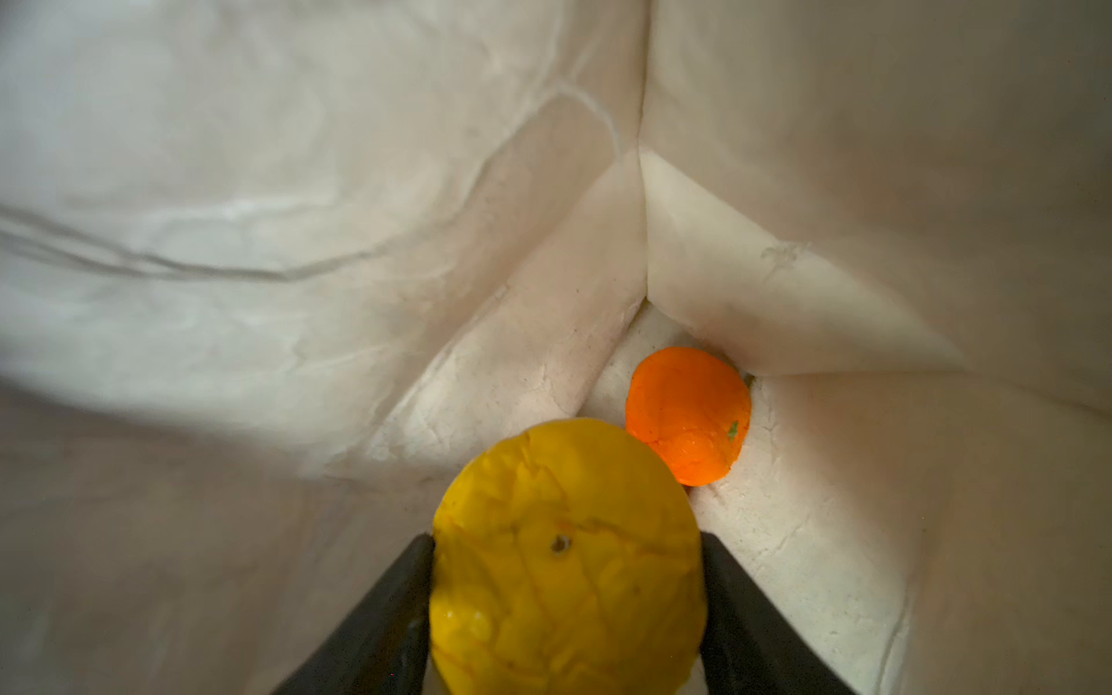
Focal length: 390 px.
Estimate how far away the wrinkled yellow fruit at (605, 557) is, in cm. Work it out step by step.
Physical size ≈ 5.4 cm
Edge pixels: (435, 557), (701, 557)
Size in pixels = 701 - 435 = 266 px
Depth = focal length · physical size / size in pixels = 390 · 5.4 / 266 = 7.9 cm
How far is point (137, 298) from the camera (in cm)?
6.9
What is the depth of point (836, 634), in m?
0.162
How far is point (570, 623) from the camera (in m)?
0.072
